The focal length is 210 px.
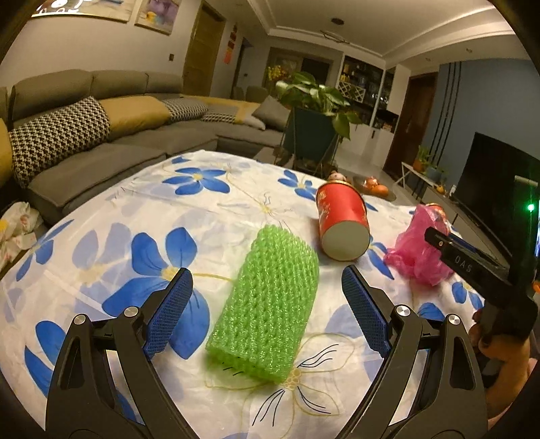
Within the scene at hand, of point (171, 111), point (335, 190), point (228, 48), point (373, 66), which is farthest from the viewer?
point (373, 66)

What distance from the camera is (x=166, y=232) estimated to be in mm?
174

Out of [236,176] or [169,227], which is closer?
[169,227]

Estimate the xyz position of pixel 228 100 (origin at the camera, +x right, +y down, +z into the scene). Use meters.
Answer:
(-0.448, -1.326, 2.092)

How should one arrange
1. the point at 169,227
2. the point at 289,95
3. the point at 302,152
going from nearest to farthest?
1. the point at 169,227
2. the point at 289,95
3. the point at 302,152

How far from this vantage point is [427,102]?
7.684 feet

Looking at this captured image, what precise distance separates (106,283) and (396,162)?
4374 millimetres

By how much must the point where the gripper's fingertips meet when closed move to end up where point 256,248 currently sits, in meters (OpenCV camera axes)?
(-0.008, -0.009, 0.030)

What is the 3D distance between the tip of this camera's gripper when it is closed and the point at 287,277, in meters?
0.020

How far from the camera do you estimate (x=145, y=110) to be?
3.779ft

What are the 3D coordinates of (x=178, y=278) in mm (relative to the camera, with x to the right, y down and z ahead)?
(-46, 32, 95)

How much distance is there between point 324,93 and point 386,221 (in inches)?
14.43

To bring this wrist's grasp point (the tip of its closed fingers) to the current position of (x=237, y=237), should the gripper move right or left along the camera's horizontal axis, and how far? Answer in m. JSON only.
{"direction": "left", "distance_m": 0.028}

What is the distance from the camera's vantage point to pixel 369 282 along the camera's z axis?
0.184 m

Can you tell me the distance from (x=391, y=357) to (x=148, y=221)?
210 mm

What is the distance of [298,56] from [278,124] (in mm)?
3571

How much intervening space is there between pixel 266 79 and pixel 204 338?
523.8cm

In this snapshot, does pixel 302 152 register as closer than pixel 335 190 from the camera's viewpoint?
No

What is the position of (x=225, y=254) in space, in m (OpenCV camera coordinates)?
(-0.036, 0.033, 0.170)

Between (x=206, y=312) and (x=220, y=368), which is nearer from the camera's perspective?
(x=220, y=368)

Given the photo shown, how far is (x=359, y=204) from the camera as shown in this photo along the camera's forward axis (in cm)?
22.2

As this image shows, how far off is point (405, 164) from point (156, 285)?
341.4cm

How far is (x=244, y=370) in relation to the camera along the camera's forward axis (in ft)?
0.321

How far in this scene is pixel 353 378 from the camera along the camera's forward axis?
0.106 m

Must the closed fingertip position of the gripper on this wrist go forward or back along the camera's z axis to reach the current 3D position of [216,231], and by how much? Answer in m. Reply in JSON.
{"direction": "forward", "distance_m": 0.060}

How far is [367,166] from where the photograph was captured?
3447mm

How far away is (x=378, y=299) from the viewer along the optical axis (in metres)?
0.076
